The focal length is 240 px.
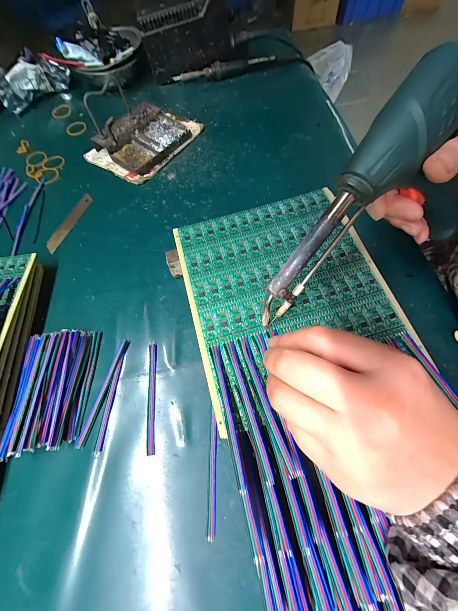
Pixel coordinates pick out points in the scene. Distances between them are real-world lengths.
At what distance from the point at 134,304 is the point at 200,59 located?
0.459 m

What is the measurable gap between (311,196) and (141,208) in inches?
8.43

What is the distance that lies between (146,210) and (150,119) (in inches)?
6.83

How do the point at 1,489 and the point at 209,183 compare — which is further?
the point at 209,183

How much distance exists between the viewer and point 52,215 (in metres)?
0.333

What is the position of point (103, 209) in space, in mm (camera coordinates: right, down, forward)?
(-170, -130, 331)

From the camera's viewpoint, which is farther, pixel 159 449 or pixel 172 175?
pixel 172 175

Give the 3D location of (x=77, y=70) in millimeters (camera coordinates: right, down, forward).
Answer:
(-258, -400, 416)

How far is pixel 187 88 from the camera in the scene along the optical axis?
0.441 m

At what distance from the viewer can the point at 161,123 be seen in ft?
1.262

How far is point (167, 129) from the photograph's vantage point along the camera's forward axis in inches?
14.92

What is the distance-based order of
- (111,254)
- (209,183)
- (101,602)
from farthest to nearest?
(209,183) → (111,254) → (101,602)

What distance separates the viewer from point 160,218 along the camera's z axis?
31.4 cm

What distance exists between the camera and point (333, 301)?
0.206 meters

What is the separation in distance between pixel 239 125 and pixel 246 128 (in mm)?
14

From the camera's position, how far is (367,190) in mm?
155

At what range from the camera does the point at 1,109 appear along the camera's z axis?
1.431 ft

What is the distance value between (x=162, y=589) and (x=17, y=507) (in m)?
0.133

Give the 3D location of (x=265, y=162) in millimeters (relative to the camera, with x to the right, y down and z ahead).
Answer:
(52, -206, 353)

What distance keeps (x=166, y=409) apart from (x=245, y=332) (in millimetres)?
100

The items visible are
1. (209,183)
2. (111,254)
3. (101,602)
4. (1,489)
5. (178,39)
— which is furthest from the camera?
(178,39)

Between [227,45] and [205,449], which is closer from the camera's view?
[205,449]

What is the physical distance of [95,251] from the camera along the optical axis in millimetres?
300
